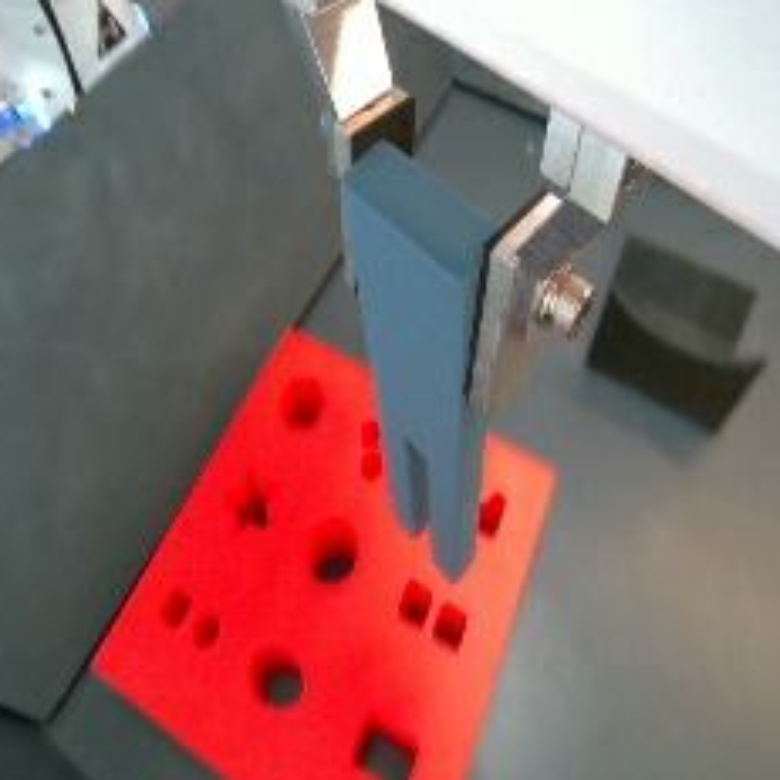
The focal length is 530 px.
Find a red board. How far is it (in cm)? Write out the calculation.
Position in the image: (288, 629)
Endpoints: (176, 521), (492, 690)
Apparent size = √((492 − 176)² + (690 − 521)²) = 358 px
Actual size ≈ 22.6 cm
Depth = focal length × actual size ÷ apparent size = 530 × 22.6 ÷ 358 = 33.5 cm
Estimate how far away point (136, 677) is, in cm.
32.4
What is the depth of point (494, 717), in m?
0.36
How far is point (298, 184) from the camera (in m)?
0.49
